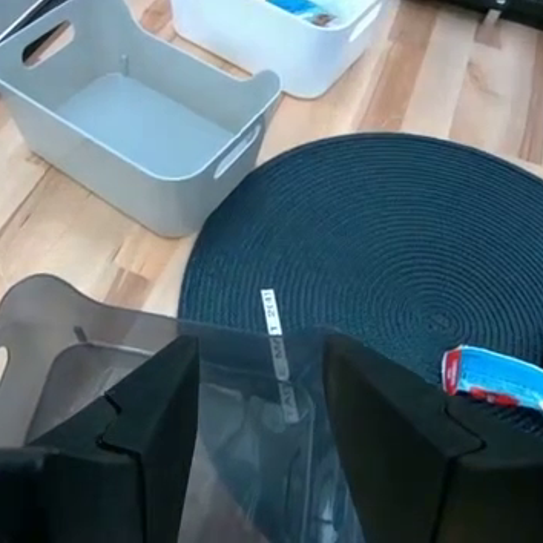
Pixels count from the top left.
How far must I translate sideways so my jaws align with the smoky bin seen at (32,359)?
left by 13.8 centimeters
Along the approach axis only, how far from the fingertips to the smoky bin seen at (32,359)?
approx. 19.7 centimeters
